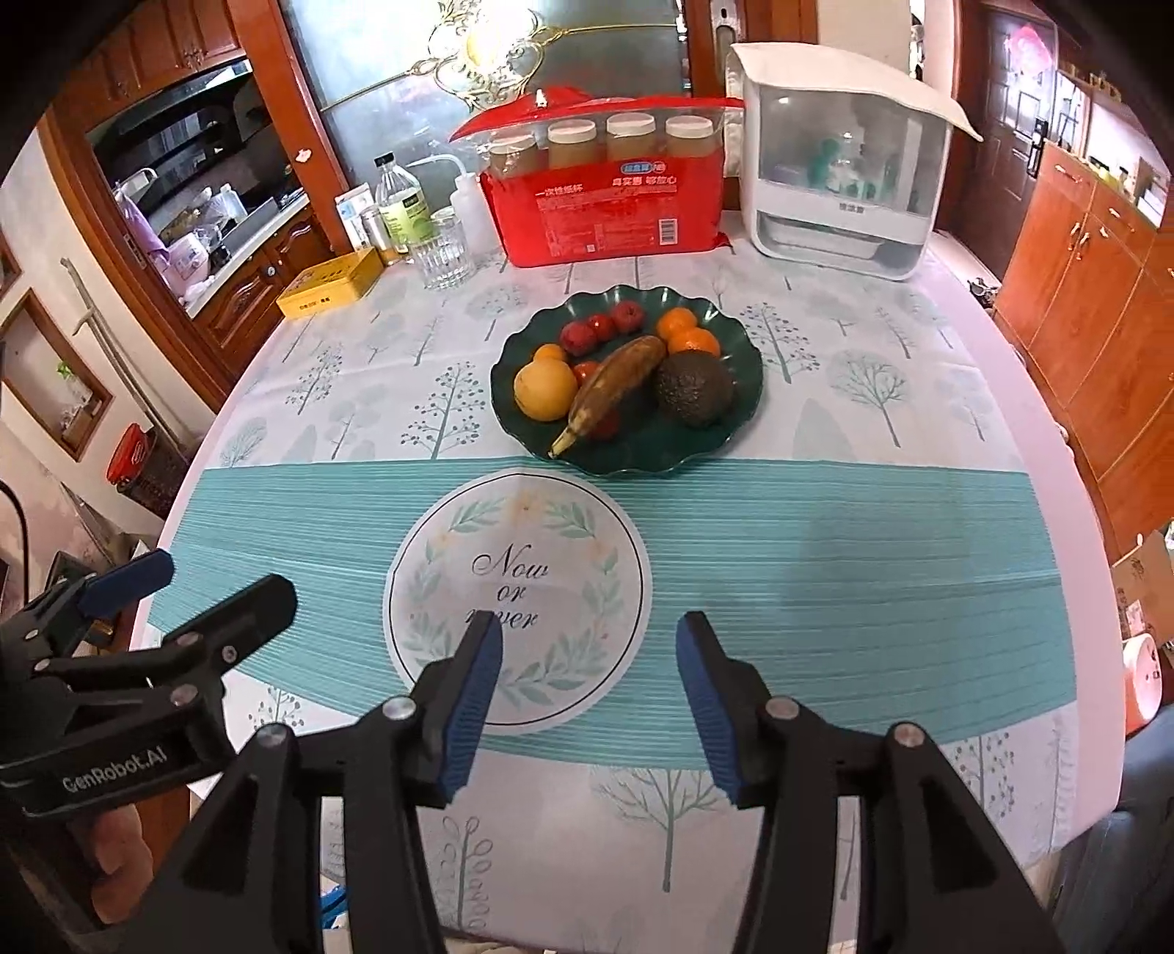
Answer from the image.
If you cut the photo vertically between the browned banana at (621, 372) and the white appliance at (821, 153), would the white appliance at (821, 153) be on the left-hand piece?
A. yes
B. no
B
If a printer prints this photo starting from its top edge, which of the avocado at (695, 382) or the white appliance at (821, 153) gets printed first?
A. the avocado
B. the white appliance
B
